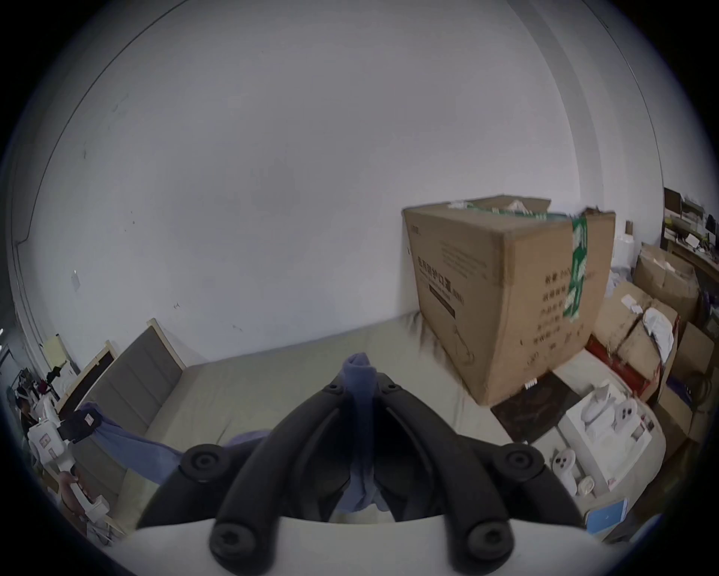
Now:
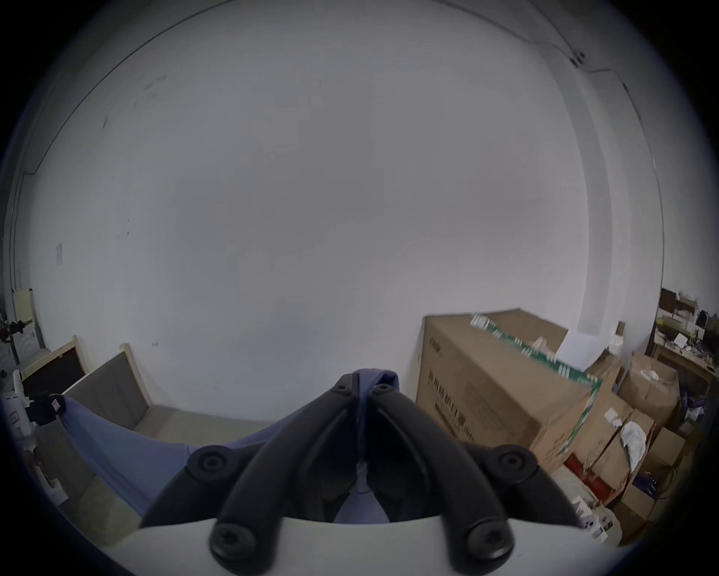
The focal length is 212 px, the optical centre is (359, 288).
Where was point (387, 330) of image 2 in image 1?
[370, 229]
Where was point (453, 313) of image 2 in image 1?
[433, 203]
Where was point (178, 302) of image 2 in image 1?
[185, 259]
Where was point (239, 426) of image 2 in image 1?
[259, 359]
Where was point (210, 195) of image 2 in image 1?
[191, 162]
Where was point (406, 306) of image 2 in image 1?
[382, 203]
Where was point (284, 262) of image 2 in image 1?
[263, 191]
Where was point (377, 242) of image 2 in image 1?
[339, 152]
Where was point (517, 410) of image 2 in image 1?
[483, 240]
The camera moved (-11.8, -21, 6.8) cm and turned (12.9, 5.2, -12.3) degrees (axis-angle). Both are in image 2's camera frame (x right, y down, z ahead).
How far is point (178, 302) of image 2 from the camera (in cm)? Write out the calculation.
Match in image 1: (185, 259)
Lens distortion: too large to triangulate
Depth by eye ≈ 69.2 cm
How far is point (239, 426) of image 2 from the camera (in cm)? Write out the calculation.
Match in image 1: (259, 359)
Lens distortion: too large to triangulate
Depth by eye ≈ 76.1 cm
